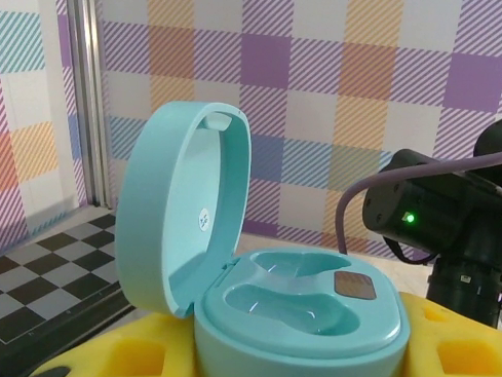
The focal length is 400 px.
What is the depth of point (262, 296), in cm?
7.5
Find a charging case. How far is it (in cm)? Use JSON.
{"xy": [295, 366], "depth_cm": 5.5}
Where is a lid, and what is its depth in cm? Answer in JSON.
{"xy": [183, 200], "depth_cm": 8.0}
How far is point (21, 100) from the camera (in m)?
0.639
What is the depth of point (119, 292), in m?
0.485
